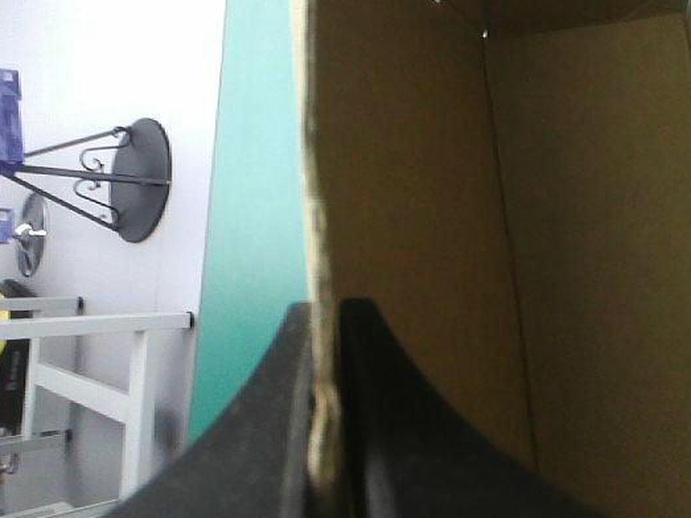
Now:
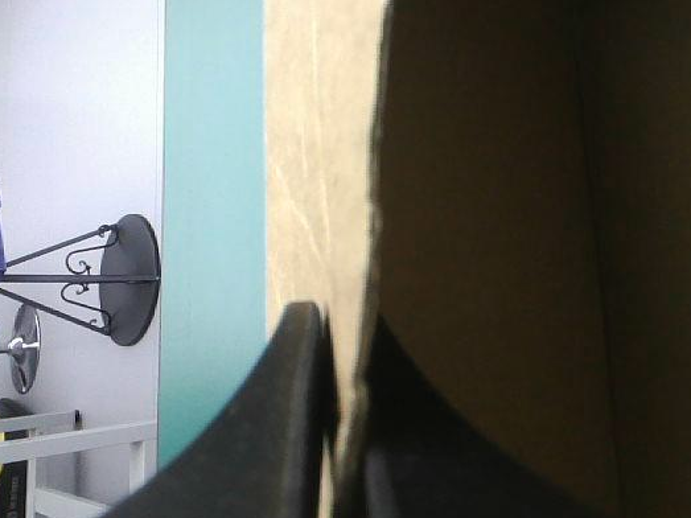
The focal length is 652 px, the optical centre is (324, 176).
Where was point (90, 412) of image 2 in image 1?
[93, 300]
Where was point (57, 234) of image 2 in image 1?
[67, 127]
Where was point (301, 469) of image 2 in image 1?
on the gripper
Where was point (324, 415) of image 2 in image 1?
on the gripper
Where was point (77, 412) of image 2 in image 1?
[80, 299]
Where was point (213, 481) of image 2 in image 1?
on the gripper
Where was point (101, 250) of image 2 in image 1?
[114, 150]
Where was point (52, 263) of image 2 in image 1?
[67, 158]
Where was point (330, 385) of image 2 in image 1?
on the gripper
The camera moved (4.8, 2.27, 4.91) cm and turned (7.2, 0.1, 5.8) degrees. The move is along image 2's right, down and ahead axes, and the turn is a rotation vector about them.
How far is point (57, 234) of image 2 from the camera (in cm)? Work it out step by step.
Same point in image 1: (67, 127)
Lens distortion: small
With the camera's turn undone = (67, 127) rotated by (-7.2, -0.1, -5.8) degrees = (66, 235)
Parallax in x = 66 − 57 = 9 px, too small to triangulate
Estimated depth ≈ 358.5 cm
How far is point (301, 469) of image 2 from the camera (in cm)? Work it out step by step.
Same point in image 1: it moves with the camera, so can't triangulate
Estimated depth ≈ 6.8 cm
